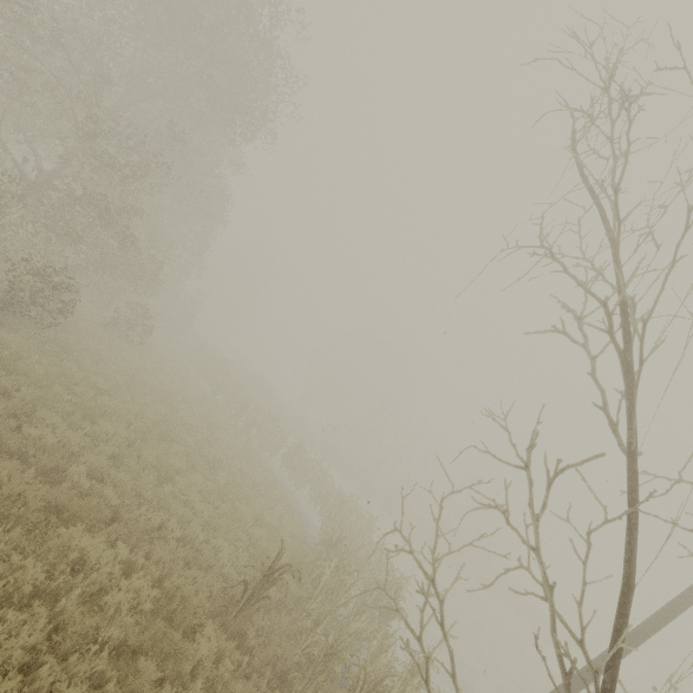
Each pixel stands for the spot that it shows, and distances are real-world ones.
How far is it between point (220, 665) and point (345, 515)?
11.3 meters

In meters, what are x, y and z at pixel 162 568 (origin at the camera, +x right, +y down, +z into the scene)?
(-3.52, 4.24, 7.33)

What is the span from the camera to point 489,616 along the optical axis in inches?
1153

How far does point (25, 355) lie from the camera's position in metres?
11.0

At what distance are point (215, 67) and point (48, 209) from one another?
9.41m

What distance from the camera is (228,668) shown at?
6.56 metres

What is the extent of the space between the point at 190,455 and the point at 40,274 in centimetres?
770

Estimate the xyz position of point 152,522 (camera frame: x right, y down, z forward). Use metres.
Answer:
(-4.11, 3.74, 8.14)

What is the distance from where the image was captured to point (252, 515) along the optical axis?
12910mm

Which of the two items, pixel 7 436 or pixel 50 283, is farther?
pixel 50 283

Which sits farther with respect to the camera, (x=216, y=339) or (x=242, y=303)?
(x=242, y=303)

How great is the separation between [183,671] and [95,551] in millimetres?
2349

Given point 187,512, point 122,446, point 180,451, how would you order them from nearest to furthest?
point 187,512 < point 122,446 < point 180,451

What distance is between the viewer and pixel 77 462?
8.44 m

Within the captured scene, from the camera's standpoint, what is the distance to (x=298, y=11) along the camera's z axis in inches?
638

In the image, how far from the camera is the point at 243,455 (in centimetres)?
1728

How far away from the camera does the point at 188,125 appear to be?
20.1 metres

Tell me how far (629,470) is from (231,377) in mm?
34503

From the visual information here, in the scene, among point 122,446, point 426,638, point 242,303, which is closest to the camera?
point 122,446
